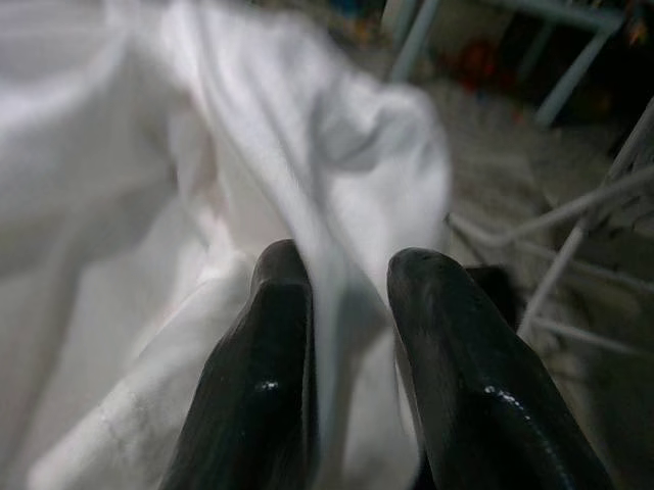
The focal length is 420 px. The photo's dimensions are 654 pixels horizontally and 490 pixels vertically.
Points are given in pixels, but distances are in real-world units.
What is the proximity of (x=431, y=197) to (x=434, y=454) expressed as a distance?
0.093 meters

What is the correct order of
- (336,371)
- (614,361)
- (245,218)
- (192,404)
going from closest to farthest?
(192,404), (336,371), (245,218), (614,361)

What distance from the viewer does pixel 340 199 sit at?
0.124 meters

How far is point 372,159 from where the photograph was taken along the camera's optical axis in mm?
143

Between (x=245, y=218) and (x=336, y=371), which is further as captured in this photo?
(x=245, y=218)

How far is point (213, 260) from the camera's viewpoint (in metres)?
0.121

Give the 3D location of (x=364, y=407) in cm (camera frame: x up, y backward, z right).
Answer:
(-3.3, -8.4, 0.7)

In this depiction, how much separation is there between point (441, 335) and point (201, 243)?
84 mm

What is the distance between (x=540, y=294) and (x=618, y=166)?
0.289 meters

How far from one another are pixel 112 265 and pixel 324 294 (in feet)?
0.227

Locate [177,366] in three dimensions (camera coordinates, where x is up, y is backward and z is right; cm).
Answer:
(-2.4, -8.1, -3.0)

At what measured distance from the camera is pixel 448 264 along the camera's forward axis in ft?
0.273

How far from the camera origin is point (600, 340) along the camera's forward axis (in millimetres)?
840

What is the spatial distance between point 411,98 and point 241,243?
9.4cm

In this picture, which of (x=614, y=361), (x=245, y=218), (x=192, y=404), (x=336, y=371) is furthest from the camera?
(x=614, y=361)

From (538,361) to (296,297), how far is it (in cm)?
3.9

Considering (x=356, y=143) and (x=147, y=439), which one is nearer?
(x=147, y=439)

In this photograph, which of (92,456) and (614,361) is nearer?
(92,456)

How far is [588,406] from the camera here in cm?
87.0

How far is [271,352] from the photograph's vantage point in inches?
2.41

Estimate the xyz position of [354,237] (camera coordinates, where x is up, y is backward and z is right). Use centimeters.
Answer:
(0.2, -11.6, 0.7)

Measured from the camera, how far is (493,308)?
0.230 feet

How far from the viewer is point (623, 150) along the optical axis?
79.2 cm
